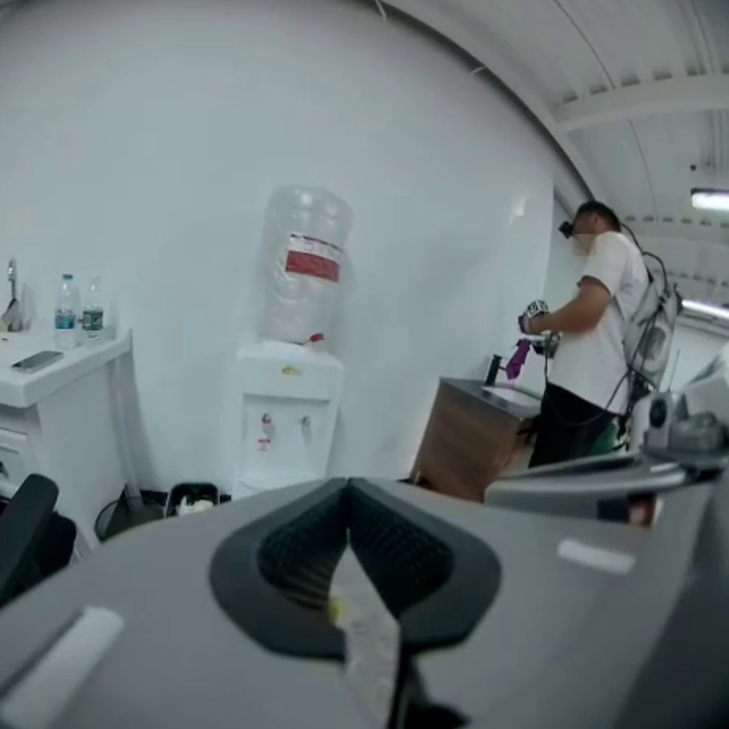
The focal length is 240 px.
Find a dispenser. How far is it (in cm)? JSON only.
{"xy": [288, 415], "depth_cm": 66.6}
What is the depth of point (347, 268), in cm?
85.3
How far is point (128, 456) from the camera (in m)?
0.72
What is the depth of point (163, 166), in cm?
53.8
